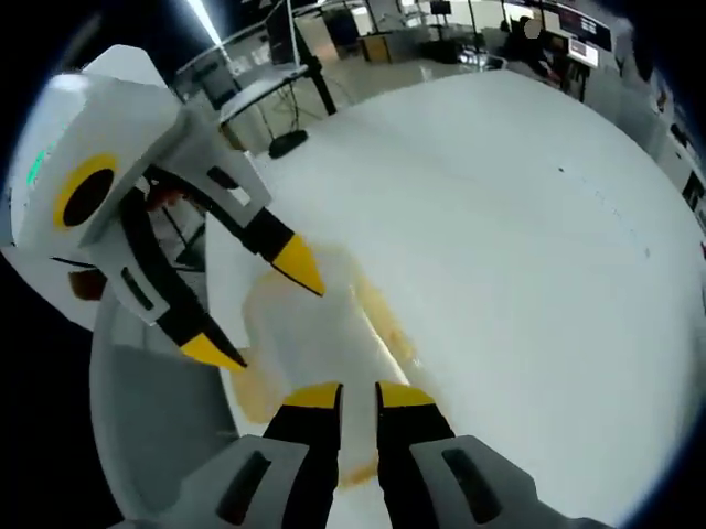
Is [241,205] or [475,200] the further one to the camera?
[475,200]

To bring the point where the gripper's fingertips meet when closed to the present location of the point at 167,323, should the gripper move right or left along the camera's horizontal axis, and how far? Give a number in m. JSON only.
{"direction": "left", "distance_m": 0.119}

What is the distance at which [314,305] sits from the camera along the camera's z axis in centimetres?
25.2

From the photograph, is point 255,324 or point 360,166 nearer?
point 255,324

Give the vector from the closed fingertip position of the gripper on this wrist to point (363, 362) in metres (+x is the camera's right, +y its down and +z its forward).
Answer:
(-0.005, 0.030, 0.081)

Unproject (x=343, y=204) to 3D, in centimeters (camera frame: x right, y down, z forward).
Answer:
(-1.9, -9.4, 31.7)

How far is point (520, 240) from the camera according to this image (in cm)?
21.8

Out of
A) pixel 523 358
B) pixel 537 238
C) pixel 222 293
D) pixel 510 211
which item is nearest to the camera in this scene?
pixel 523 358

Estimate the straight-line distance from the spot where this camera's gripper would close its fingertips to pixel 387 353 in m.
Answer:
0.084

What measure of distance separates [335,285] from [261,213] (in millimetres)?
157

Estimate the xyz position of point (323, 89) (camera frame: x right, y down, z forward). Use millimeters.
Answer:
(-113, -616, 608)

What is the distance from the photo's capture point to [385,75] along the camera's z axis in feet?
8.471

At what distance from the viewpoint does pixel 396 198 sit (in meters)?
0.296

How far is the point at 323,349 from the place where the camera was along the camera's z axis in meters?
0.225

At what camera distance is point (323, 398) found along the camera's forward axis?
8.6 cm

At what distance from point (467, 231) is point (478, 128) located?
26.7 cm

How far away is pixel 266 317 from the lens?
0.859 feet

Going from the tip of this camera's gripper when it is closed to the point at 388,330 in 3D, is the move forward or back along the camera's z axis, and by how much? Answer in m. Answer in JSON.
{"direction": "forward", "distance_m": 0.090}

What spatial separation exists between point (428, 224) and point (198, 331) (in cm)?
25.0

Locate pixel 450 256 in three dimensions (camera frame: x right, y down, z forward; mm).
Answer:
(100, -16, 236)

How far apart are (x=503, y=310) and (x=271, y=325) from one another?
0.821 feet

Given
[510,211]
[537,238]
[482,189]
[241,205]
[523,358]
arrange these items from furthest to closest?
[482,189] → [510,211] → [537,238] → [523,358] → [241,205]

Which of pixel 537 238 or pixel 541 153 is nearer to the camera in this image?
pixel 537 238

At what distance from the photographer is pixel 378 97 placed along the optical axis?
50.8 centimetres

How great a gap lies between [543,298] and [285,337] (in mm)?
281

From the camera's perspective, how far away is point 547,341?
0.531 feet

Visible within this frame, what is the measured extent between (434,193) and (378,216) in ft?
0.266
